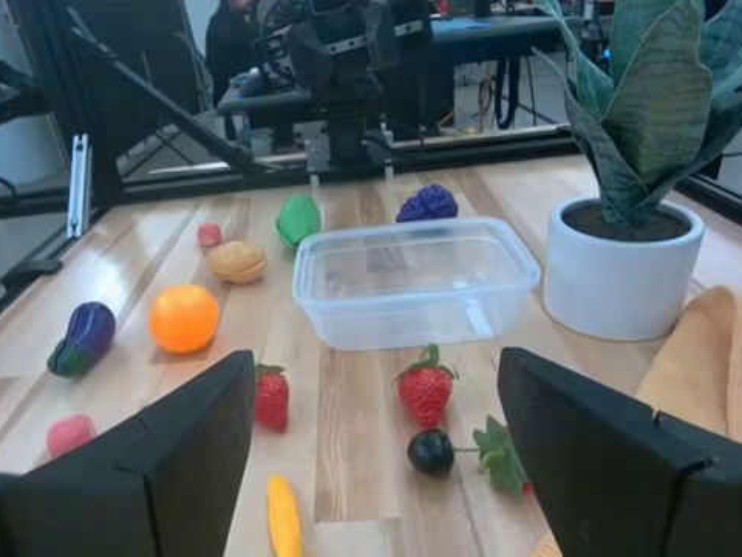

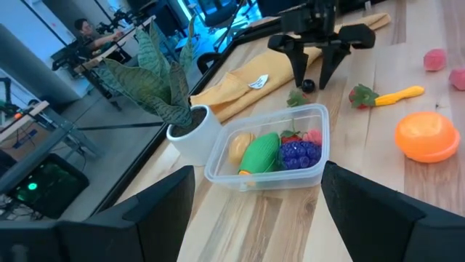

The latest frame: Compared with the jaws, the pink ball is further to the right in the image.
